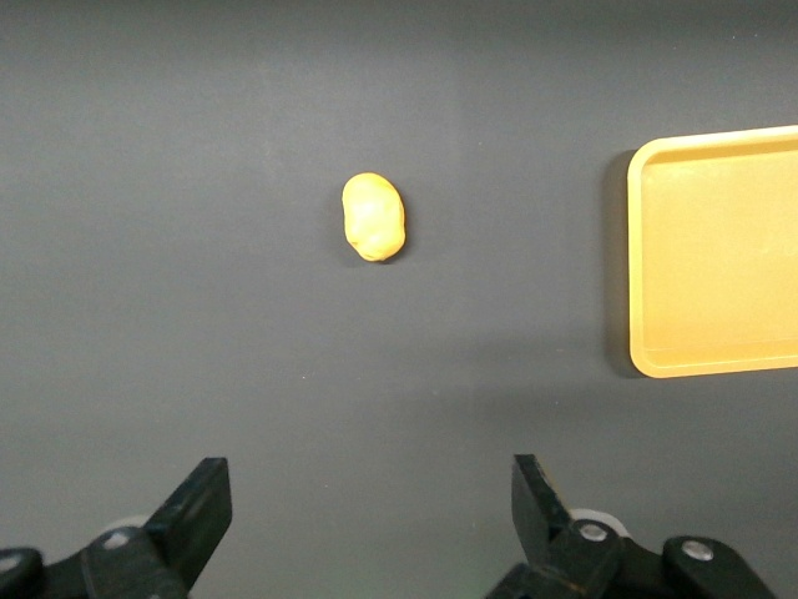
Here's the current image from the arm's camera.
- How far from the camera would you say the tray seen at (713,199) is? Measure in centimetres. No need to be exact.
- Roughly 54 cm.
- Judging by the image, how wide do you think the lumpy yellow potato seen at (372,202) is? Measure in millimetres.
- roughly 62 mm
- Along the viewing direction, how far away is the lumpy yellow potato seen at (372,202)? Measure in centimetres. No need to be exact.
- It's 50 cm away.
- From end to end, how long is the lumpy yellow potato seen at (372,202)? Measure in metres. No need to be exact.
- Around 0.09 m, longest side.
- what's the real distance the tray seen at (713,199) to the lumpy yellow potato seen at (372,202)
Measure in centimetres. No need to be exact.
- My estimate is 38 cm.
